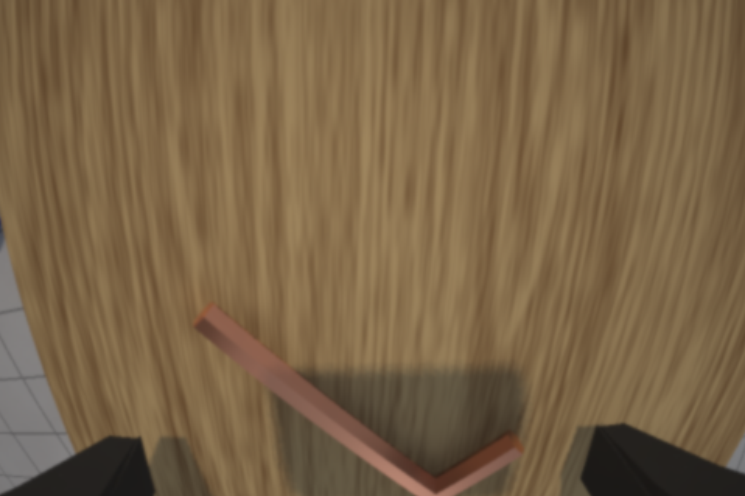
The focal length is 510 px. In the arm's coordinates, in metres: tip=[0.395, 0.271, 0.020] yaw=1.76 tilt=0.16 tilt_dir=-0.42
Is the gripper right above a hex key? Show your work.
Hex key: pixel (346, 422)
Where the gripper would land: (376, 422)
Error right in the picture ≈ -0.007 m
Error up in the picture ≈ 0.004 m
Picture right, in the arm's axes = (cos(yaw), sin(yaw)) = (cos(1.76), sin(1.76)) = (-0.188, 0.982)
Picture up, in the arm's axes = (-sin(yaw), cos(yaw)) = (-0.982, -0.188)
Move = error right × picture right + error up × picture up = -0.007 × (-0.188, 0.982) + 0.004 × (-0.982, -0.188) = (-0.003, -0.008) m
Target = tip + move = (0.395, 0.271) + (-0.003, -0.008) = (0.392, 0.263) m
Distance to move = √((-0.003)² + (-0.008)²) = 0.009 m
Lined up (within 0.02 m)? 0.009 < 0.02, so yes
